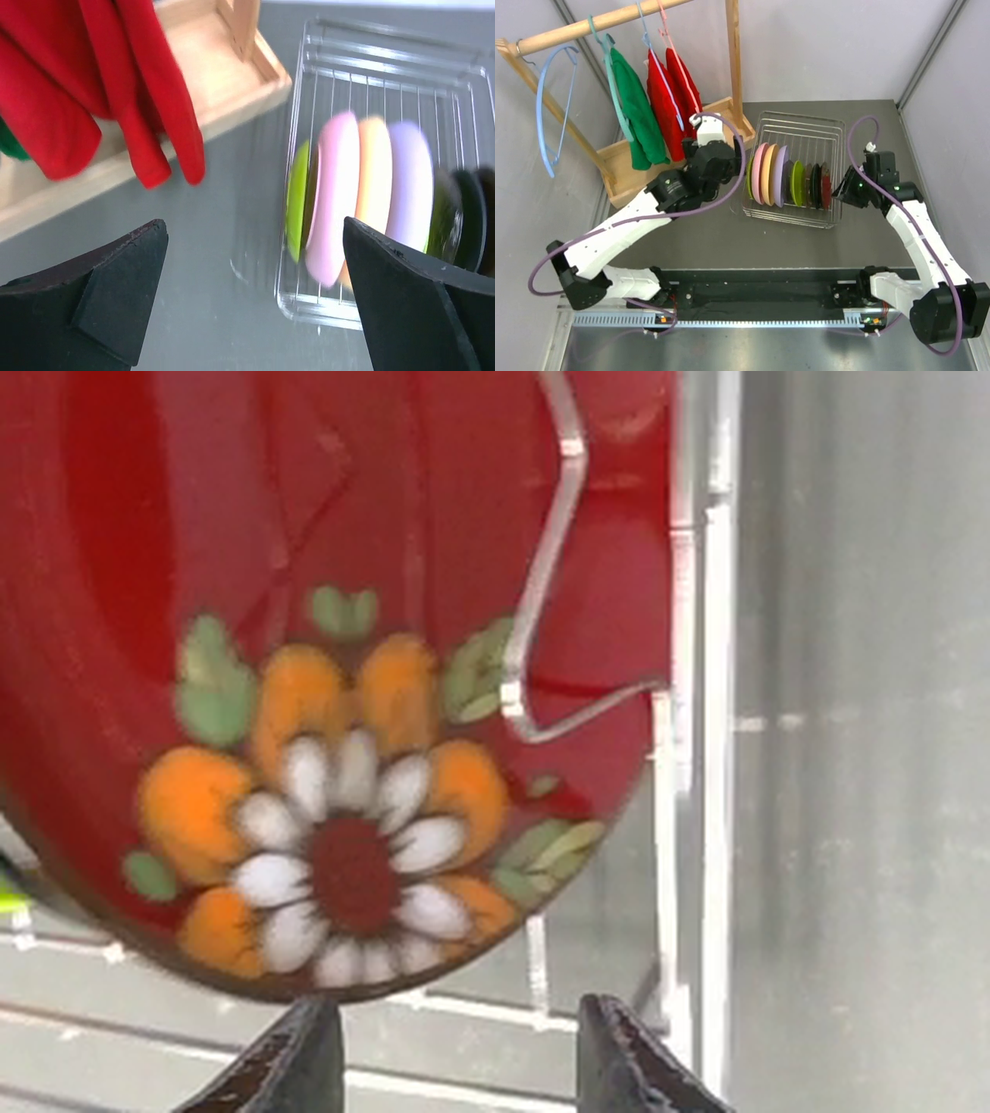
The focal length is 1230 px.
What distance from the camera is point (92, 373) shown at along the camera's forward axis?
0.161 m

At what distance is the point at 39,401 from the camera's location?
6.10 inches

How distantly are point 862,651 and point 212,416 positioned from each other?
0.139 m

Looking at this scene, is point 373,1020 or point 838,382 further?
point 373,1020

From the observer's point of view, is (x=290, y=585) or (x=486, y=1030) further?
(x=486, y=1030)

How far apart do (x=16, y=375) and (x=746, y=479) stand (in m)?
0.148

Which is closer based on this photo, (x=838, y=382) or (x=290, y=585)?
(x=290, y=585)

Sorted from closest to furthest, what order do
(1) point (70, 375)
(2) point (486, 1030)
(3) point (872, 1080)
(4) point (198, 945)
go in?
(1) point (70, 375), (4) point (198, 945), (3) point (872, 1080), (2) point (486, 1030)

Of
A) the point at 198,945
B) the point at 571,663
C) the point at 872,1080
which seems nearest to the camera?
the point at 198,945

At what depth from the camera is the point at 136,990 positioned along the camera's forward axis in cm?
35.1

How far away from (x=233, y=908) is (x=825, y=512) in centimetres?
14.1

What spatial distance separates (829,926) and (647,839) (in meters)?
0.044

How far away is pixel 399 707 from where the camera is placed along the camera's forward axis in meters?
0.207

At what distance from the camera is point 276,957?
190mm

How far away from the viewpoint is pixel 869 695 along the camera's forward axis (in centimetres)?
25.2

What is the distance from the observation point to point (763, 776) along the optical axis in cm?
26.5

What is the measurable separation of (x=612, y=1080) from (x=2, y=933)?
30.2 cm

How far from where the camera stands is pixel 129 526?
16.7 centimetres

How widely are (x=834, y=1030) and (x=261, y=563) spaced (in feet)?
0.548

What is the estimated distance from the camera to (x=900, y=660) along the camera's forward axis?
0.815ft

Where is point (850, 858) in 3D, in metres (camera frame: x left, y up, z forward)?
(-0.076, -0.025, 0.261)

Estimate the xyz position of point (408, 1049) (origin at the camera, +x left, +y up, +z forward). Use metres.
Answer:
(0.023, -0.081, 0.317)

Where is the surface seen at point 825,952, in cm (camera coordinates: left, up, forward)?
(-7.3, -4.6, 26.7)
